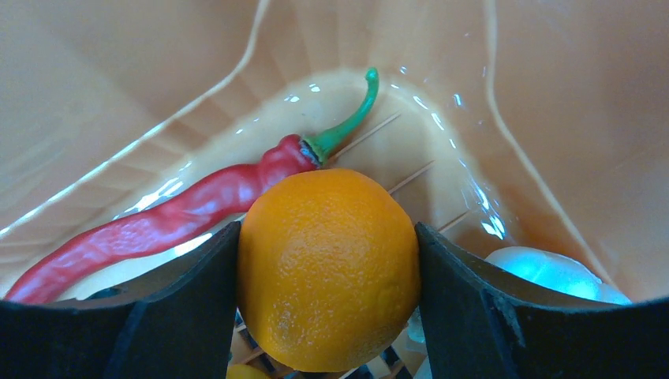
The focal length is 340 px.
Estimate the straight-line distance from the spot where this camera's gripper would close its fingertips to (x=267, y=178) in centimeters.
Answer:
4.0

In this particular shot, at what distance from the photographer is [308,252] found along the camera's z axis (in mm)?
106

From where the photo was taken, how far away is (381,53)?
157 mm

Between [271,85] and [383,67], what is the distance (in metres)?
0.06

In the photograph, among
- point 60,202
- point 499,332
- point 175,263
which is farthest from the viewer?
point 60,202

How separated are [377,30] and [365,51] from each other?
1.5 cm

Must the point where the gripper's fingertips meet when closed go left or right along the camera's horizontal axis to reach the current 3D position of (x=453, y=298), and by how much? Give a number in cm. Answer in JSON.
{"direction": "right", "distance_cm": 3.3}

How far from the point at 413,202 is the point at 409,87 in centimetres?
5.9

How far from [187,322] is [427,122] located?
0.15 m

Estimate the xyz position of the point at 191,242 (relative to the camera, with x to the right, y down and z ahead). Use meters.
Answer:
(-0.073, 0.026, 0.175)

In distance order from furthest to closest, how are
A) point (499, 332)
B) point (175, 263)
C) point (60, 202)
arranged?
point (60, 202), point (175, 263), point (499, 332)

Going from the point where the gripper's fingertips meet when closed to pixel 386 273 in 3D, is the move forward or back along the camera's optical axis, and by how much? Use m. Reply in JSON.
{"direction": "back", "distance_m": 0.041}

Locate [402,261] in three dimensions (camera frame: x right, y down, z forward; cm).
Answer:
(2.3, 2.4, 11.3)

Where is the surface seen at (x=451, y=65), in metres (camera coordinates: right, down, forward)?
(0.050, -0.053, 0.144)

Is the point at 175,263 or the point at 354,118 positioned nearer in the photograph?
the point at 175,263

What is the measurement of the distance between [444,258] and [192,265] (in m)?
0.07

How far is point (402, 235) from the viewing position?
0.384 ft

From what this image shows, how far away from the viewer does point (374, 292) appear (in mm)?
106

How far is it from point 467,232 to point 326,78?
0.357 feet

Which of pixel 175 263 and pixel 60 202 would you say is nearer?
pixel 175 263

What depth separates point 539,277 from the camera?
5.14 inches

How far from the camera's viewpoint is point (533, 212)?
0.526ft

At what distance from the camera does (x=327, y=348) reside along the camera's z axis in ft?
0.34

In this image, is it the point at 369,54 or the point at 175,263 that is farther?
the point at 369,54

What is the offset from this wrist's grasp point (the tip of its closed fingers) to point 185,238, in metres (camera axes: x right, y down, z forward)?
(-0.072, 0.007, 0.019)

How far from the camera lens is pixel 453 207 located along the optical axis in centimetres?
17.9

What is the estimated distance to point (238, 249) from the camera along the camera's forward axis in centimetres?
12.1
